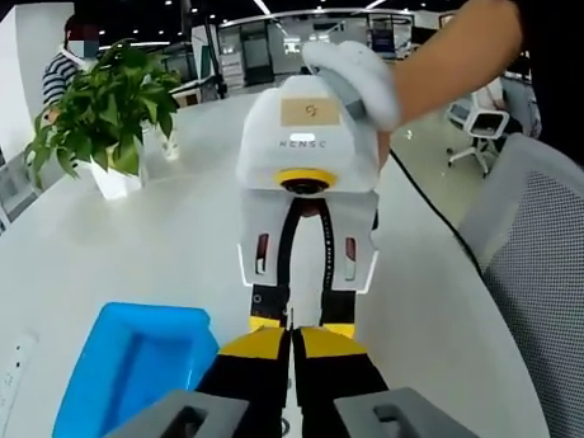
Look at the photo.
Distance of the spot at pixel [183, 185] from the lens? Round it. Spell it out. -> fifty-four centimetres
Report the depth value at the spot at pixel [340, 316]. Round it. Spell it out. -> sixteen centimetres
What's the camera's distance to the spot at pixel [375, 73]? Round it. Spell it out. -> ten centimetres
